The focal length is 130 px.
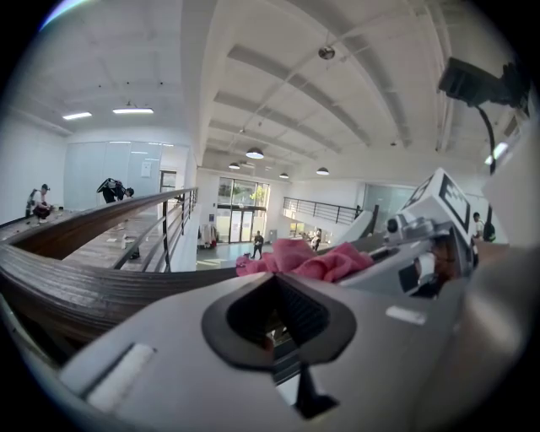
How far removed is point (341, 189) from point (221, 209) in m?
6.620

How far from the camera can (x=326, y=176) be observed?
6031 millimetres

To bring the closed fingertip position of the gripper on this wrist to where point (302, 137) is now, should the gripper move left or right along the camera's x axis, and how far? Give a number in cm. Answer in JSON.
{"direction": "right", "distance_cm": 125.5}

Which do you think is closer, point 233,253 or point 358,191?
point 358,191

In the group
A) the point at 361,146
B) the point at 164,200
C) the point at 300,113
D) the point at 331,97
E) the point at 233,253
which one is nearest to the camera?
the point at 164,200

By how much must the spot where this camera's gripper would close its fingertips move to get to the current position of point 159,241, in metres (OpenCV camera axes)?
(-0.976, 0.222, 0.769)

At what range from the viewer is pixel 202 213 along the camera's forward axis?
261.58 inches

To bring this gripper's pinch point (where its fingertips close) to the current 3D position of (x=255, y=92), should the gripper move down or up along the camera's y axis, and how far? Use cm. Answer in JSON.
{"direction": "up", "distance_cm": 310.4}

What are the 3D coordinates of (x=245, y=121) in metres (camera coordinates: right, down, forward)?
(-0.919, -3.125, 3.869)

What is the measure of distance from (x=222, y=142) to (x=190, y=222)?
4.359m

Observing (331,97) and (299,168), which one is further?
(299,168)

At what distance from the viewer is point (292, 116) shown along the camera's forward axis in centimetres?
355.2

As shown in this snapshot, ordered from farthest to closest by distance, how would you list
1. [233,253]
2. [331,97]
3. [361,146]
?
1. [233,253]
2. [361,146]
3. [331,97]

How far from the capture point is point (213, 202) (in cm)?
690.5

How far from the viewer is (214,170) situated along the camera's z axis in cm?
636.4

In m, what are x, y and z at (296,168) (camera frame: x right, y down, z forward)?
(1.599, -2.666, 7.761)

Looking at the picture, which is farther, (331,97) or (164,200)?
(331,97)

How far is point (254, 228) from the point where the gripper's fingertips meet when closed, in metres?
8.548

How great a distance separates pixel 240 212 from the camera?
7880mm

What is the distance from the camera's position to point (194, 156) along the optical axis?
4.157 meters

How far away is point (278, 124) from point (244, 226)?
6199mm

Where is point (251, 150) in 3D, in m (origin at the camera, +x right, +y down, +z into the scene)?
(-0.542, -1.659, 3.318)

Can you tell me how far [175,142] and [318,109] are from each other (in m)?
4.605

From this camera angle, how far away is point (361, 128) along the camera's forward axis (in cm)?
332.2

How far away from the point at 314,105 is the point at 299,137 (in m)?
1.798

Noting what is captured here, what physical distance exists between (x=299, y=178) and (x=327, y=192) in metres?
2.110

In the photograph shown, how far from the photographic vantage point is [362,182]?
5054 mm
